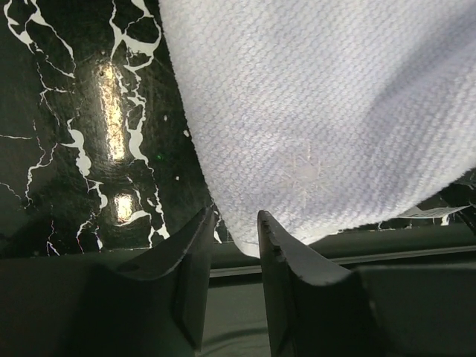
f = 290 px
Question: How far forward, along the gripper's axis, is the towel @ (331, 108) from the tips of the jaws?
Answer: Roughly 2.9 in ahead of the tips.

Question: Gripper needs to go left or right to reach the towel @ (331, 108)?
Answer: It's right for the towel @ (331, 108).

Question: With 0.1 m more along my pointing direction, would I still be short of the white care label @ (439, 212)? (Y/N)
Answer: N

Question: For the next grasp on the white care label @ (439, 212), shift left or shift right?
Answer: right

